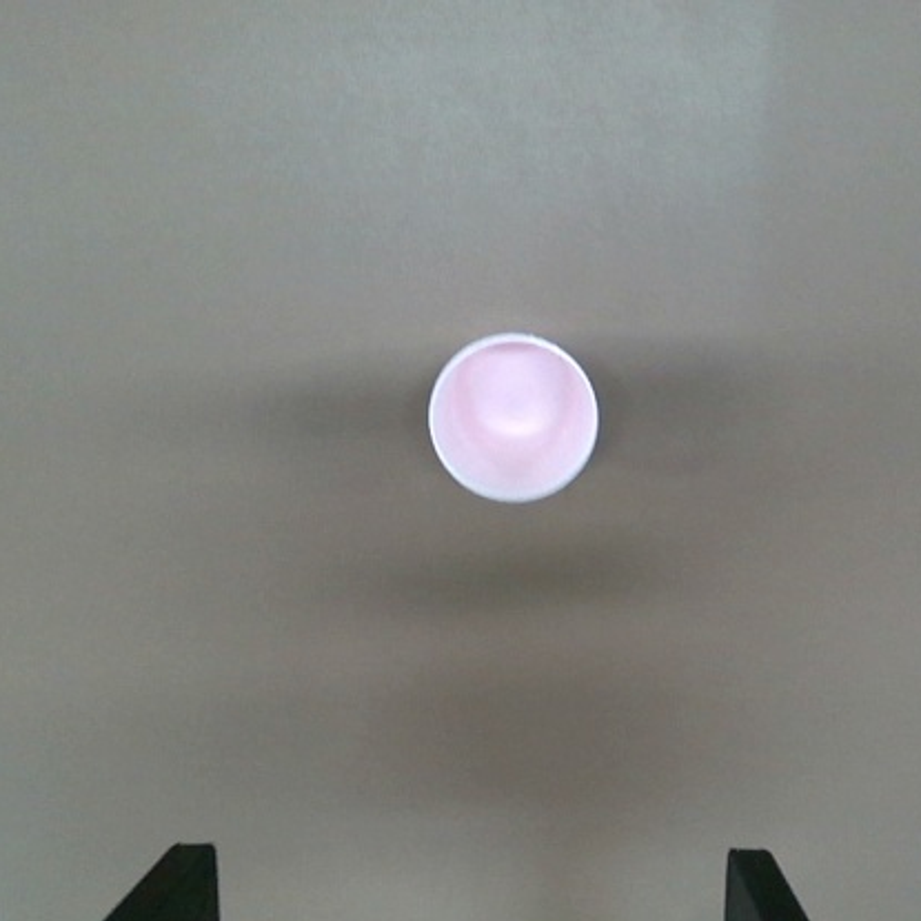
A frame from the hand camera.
fingertips → the pink cup: 12 in
